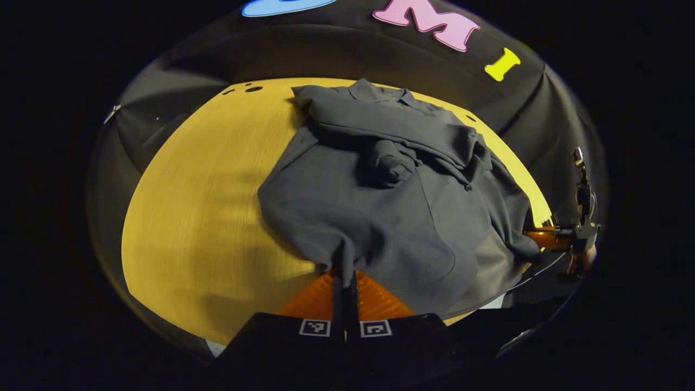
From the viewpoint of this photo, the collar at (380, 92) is 0.390 m away.
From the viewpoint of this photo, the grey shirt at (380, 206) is 0.183 m away.
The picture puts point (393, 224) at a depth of 0.171 m.
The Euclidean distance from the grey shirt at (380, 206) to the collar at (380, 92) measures 0.407 m.
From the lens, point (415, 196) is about 0.197 m away.
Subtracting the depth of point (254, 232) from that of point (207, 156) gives 0.045 m.
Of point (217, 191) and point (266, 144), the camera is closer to point (217, 191).
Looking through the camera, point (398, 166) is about 0.185 m away.
